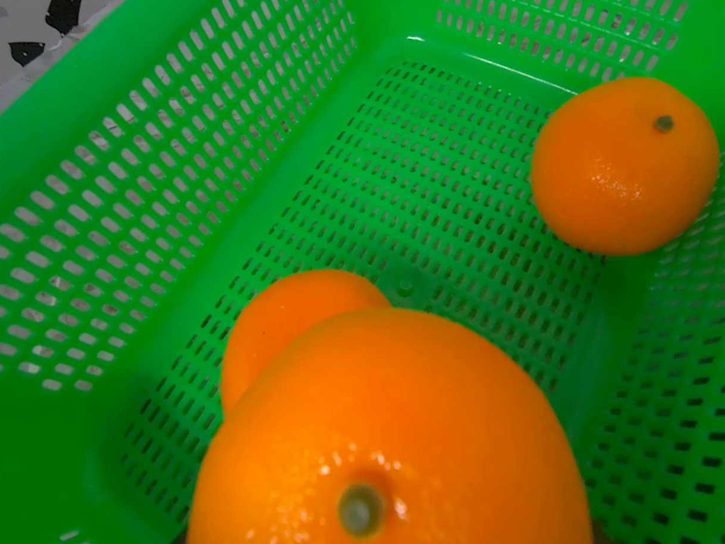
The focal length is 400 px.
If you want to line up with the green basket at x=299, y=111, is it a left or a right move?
Left.

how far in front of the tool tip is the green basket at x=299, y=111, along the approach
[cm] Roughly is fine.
19 cm.

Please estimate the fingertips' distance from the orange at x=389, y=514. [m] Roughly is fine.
0.04 m.

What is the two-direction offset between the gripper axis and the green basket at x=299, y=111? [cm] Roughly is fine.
6 cm left; 7 cm up.

